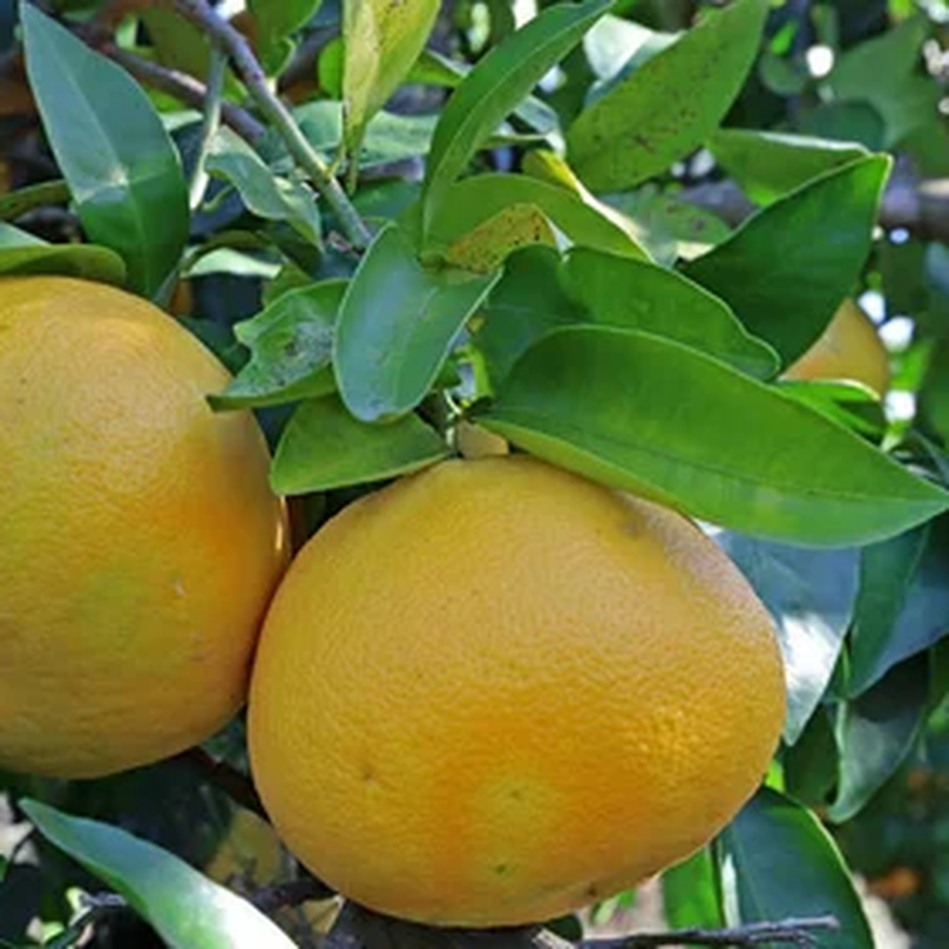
(1) width of the yellow citrus fruit located at column 506, row 696?
Solution: ~10.9 cm
